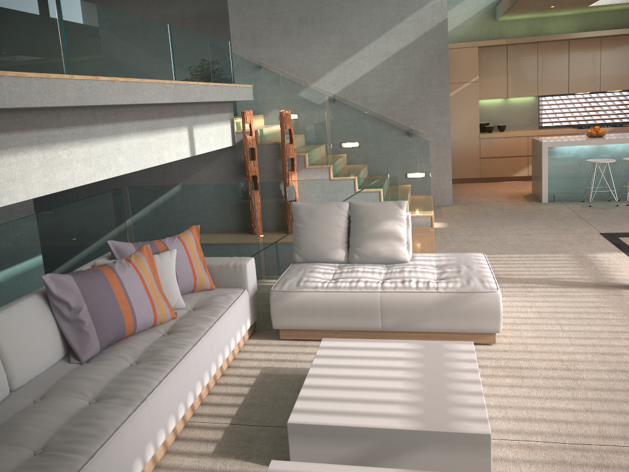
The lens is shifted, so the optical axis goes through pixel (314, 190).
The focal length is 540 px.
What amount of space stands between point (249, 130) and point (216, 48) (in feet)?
3.95

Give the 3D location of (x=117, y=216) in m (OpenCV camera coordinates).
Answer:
(-1.95, 0.26, 5.36)

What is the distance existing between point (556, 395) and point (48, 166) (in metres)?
3.46

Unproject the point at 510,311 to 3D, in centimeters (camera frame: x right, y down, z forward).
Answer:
(151, 94, 418)

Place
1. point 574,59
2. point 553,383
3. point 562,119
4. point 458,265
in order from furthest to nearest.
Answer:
point 562,119 > point 574,59 > point 458,265 > point 553,383

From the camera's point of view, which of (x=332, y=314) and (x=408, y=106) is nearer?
(x=332, y=314)

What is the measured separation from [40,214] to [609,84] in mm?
9357

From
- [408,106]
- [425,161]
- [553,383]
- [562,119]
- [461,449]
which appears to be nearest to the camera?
[461,449]

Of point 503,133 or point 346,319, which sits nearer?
point 346,319

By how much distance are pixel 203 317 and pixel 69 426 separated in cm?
116

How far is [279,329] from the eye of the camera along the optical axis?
4146mm

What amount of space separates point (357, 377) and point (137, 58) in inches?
130

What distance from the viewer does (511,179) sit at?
10075 mm

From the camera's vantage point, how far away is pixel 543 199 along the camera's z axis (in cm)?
801

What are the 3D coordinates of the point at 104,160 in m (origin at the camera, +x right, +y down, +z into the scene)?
(-1.67, -0.24, 4.32)

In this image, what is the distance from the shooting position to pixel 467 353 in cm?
304

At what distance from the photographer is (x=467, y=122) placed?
9998 millimetres

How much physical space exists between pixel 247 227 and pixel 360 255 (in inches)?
55.7

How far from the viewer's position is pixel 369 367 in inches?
116

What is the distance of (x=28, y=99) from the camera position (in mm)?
3099

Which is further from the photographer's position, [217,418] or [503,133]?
[503,133]

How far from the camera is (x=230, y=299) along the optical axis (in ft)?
12.2

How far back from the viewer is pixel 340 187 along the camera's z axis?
5.05 metres
